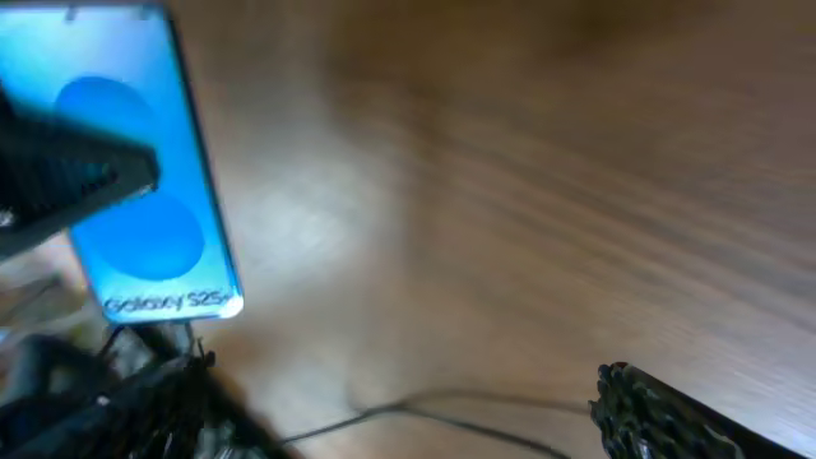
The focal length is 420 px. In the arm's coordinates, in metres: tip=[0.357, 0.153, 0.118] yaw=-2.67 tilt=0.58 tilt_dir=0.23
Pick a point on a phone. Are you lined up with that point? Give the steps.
Phone: pixel (92, 64)
Going straight down, the gripper lands at: (549, 236)
Gap right in the image ≈ -0.169 m
Gap up in the image ≈ 0.076 m
Image right, in the arm's axes = (cos(yaw), sin(yaw)) = (cos(-2.67), sin(-2.67)) = (-0.891, -0.454)
Image up, in the arm's axes = (-sin(yaw), cos(yaw)) = (0.454, -0.891)
Move = gap right × image right + gap up × image up = -0.169 × (-0.891, -0.454) + 0.076 × (0.454, -0.891) = (0.185, 0.009) m
New position = tip + move = (0.357, 0.153) + (0.185, 0.009) = (0.542, 0.162) m
Distance to move = √(0.185² + 0.009²) = 0.185 m
Lined up (within 0.02 m)? 0.185 ≥ 0.02, so no
